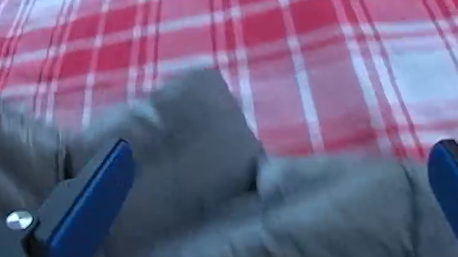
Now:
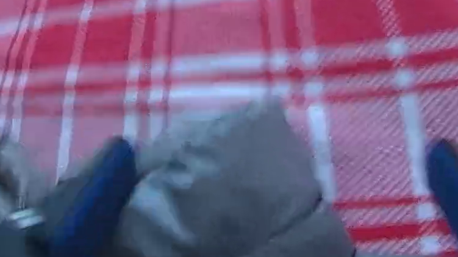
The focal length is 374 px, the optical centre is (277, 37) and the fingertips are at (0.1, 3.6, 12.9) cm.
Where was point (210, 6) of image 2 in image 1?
[181, 30]
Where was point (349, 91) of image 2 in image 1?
[264, 69]
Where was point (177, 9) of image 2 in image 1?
[160, 34]
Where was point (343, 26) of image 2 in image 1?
[261, 34]
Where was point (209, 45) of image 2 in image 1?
[180, 53]
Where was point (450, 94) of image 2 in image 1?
[327, 67]
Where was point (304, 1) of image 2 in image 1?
[238, 23]
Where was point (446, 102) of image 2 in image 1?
[325, 71]
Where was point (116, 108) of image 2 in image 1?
[121, 97]
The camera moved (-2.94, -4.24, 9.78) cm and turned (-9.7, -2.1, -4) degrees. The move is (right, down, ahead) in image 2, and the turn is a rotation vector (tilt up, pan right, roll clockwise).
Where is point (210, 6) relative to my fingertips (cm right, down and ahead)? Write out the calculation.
Same point in image 1: (181, 30)
Lens distortion: small
Without the rotation = (181, 30) rotated by (9.7, 2.1, 4) degrees = (197, -40)
Shift in y = -40 - 6 = -46 px
Pixels from centre = -40 - 37 = -77 px
Depth = (focal length × move down - pixels from centre × move ahead) / shift = (374 × (-4.24) - (-77) × 9.78) / (-46) = (-1585.76 - (-753.06)) / (-46) = -832.7 / (-46) = 18.1 cm
Right of the camera = (x - centre x) × depth / focal length = (210 - 277) × 18.1 / 374 = -3.2 cm
Down from the camera = (y - centre y) × depth / focal length = (6 - 37) × 18.1 / 374 = -1.5 cm
From the fingertips = (right, down, depth) - fingertips = (-3.2, -1.5, 18.1) - (0.1, 3.6, 12.9) = (-3.3, -5.1, 5.2) cm
Would closing now pinch that exact spot? no
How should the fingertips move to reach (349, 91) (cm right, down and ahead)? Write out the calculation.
Same point in image 1: (264, 69)
Lens distortion: small
Without the rotation = (264, 69) rotated by (9.7, 2.1, 4) degrees = (278, 5)
Shift in y = 5 - 91 = -86 px
Pixels from centre = 5 - 37 = -32 px
Depth = (focal length × move down - pixels from centre × move ahead) / shift = (374 × (-4.24) - (-32) × 9.78) / (-86) = (-1585.76 - (-312.96)) / (-86) = -1272.8 / (-86) = 14.8 cm
Right of the camera = (x - centre x) × depth / focal length = (349 - 277) × 14.8 / 374 = 2.8 cm
Down from the camera = (y - centre y) × depth / focal length = (91 - 37) × 14.8 / 374 = 2.1 cm
From the fingertips = (right, down, depth) - fingertips = (2.8, 2.1, 14.8) - (0.1, 3.6, 12.9) = (2.7, -1.5, 1.9) cm
Would closing now pinch that exact spot? no
